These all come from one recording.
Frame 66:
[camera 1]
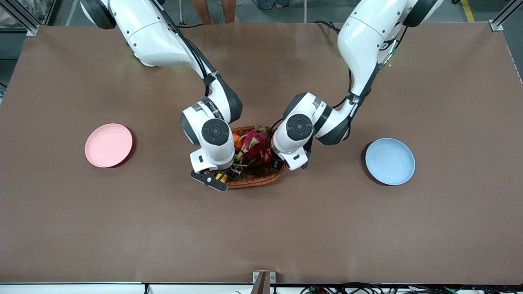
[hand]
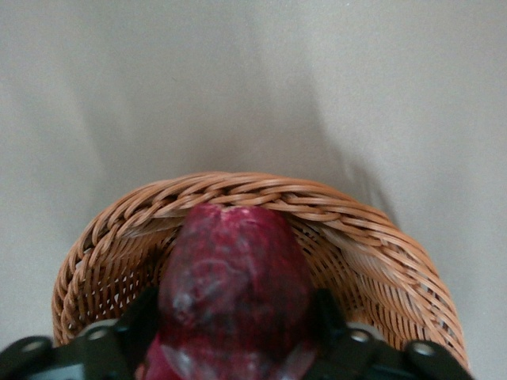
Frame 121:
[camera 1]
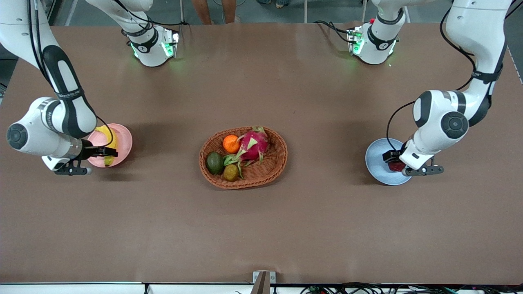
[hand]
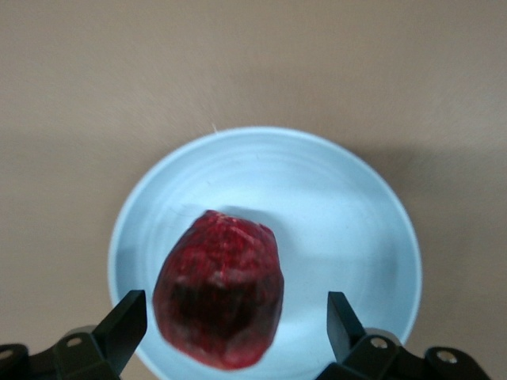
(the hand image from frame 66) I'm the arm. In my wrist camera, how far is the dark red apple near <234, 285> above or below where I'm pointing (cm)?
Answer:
In the tool frame, the up-or-down offset from the tool line to the dark red apple near <234, 285> is 2.9 cm up.
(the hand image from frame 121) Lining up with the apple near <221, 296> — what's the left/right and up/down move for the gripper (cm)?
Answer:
To face the apple near <221, 296> head-on, the hand should translate 0.5 cm to the left and 2.0 cm up.
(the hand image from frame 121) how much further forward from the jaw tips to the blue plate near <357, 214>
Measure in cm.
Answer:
Along the tool axis, the blue plate near <357, 214> sits beyond the tool tip by 4.0 cm.
